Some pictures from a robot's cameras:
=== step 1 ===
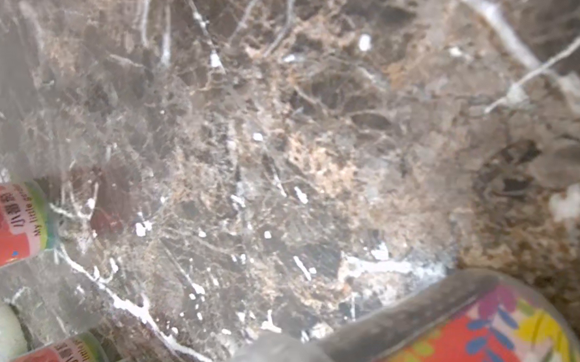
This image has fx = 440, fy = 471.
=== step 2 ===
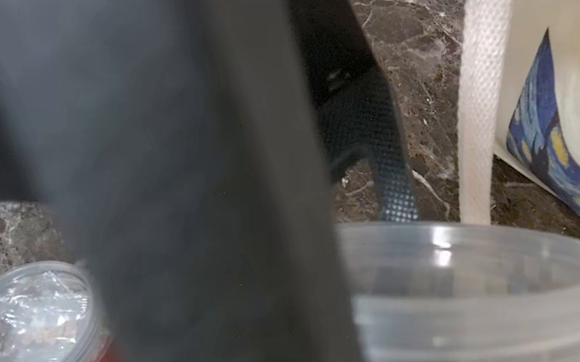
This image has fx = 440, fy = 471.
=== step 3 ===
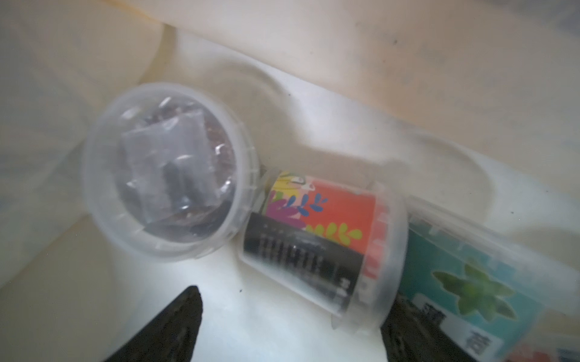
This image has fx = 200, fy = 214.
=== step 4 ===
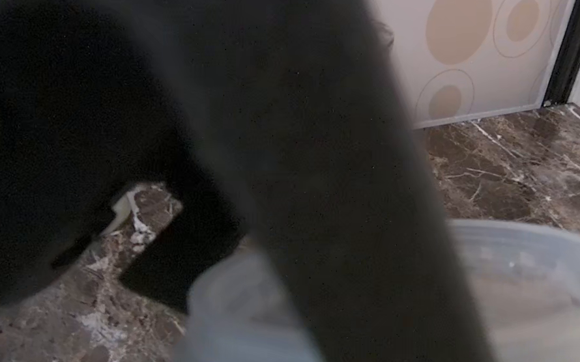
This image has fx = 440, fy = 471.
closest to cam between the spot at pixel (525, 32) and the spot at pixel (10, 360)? the spot at pixel (10, 360)
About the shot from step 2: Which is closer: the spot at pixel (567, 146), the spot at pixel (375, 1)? the spot at pixel (567, 146)
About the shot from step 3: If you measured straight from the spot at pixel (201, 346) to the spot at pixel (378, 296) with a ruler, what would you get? 12.2 cm
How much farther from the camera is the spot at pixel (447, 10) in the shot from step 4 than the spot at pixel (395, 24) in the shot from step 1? 44.4 cm
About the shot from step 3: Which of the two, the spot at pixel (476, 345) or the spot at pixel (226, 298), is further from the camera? the spot at pixel (226, 298)
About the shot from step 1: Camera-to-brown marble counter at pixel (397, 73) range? 11.7 cm
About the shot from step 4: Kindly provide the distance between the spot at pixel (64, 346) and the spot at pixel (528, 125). 55.6 cm
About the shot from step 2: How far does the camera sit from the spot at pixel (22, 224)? 37.9 cm
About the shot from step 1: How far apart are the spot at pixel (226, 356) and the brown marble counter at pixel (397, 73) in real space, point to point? 17.4 cm
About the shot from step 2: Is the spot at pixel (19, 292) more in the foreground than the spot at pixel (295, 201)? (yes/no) no
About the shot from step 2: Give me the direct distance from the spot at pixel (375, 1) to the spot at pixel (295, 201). 52.4 cm
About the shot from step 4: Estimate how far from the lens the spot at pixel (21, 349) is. 34.8 cm
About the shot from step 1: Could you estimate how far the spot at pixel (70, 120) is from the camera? 31.3 cm
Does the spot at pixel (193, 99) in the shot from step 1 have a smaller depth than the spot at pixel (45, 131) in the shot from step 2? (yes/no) no
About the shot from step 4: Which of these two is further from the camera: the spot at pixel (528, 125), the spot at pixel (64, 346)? the spot at pixel (528, 125)
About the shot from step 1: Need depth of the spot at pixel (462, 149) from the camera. 10.6 cm
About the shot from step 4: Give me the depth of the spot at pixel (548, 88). 66.6 cm
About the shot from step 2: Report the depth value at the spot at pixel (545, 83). 18.7 cm
